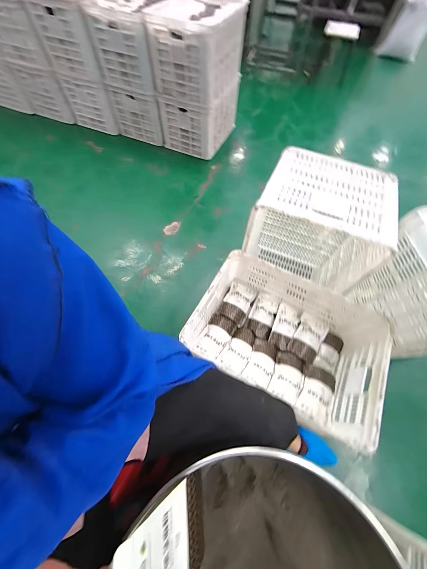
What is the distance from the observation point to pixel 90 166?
5.563 ft

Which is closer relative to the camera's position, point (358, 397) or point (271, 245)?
point (358, 397)

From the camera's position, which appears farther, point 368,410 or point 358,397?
point 358,397

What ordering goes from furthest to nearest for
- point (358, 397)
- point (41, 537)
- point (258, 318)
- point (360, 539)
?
point (258, 318) > point (358, 397) > point (360, 539) > point (41, 537)

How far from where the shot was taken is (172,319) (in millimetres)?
1080

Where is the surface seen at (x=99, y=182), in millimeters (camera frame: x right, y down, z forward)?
(-889, -792, 1677)

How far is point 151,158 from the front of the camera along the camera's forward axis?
5.833ft

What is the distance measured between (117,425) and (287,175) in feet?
2.595

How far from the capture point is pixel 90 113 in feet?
5.941

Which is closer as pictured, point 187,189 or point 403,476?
point 403,476

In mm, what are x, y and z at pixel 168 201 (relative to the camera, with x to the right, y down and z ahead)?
(-336, -623, 1610)

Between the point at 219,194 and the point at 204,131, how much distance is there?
1.724 feet

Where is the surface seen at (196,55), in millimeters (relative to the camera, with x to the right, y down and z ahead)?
(-100, -1358, 1279)

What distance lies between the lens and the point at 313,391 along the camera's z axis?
31.83 inches

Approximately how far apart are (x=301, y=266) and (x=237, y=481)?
1039 mm

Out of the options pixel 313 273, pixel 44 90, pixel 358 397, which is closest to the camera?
pixel 358 397

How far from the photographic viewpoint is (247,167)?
64.98 inches

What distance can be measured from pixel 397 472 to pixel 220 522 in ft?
2.152

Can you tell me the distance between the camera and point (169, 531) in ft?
1.071

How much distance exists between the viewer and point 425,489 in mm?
686

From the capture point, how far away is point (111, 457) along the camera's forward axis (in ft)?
0.749

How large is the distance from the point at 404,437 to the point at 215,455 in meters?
0.891

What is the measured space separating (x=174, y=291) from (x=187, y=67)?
138.1cm
